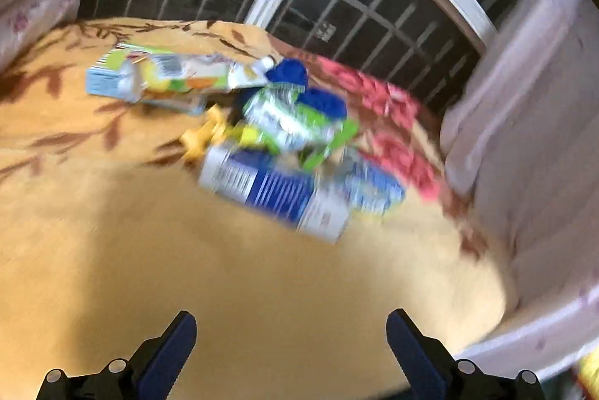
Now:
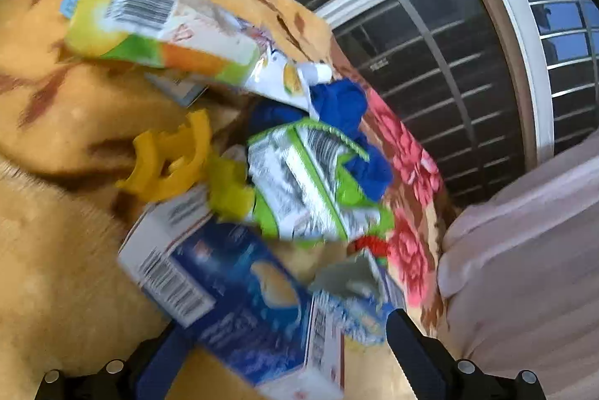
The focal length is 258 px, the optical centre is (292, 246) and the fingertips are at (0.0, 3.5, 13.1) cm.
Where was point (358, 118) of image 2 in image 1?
[302, 79]
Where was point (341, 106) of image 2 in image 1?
[287, 76]
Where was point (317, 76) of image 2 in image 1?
[265, 66]
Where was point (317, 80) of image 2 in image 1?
[266, 68]
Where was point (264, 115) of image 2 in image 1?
[244, 98]
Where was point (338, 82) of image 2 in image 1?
[280, 64]
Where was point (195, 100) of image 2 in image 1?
[204, 108]
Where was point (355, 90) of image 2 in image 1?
[293, 63]
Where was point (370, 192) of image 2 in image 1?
[335, 115]
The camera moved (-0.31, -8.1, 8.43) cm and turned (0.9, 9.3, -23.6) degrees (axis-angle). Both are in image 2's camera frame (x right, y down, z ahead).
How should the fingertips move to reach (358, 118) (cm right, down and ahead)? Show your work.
In image 1: (302, 79)
Lens distortion: too large to triangulate
Estimated depth ≈ 18.1 cm
Right of the camera ≈ 5.2 cm
Down from the camera ≈ -10.0 cm
Offset = (right, down, depth) - fingertips = (5.2, -10.0, 18.1) - (0.0, 3.5, 13.1) = (5.2, -13.5, 5.0) cm
Between the fingers? no
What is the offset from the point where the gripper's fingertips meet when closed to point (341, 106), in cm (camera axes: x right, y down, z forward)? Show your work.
In image 1: (287, 76)
Lens distortion: too large to triangulate
Estimated depth ≈ 16.6 cm
Right of the camera ≈ 3.5 cm
Down from the camera ≈ -10.2 cm
Offset = (right, down, depth) - fingertips = (3.5, -10.2, 16.6) - (0.0, 3.5, 13.1) = (3.5, -13.7, 3.5) cm
Between the fingers? no
